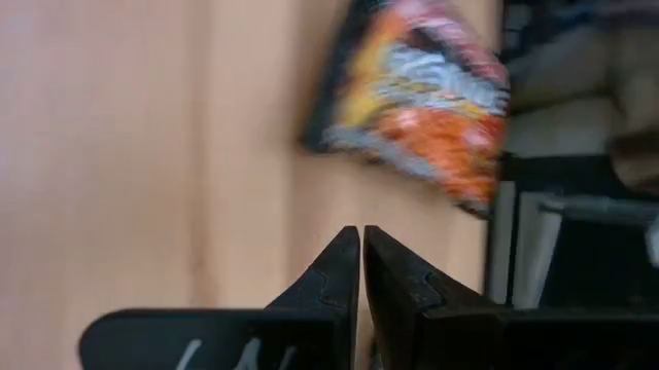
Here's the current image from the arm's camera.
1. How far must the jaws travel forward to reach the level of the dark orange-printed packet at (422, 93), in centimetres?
9.4
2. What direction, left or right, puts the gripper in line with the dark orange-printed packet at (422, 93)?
right
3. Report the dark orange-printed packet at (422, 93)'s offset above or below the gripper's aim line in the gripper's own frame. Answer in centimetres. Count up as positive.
4.2
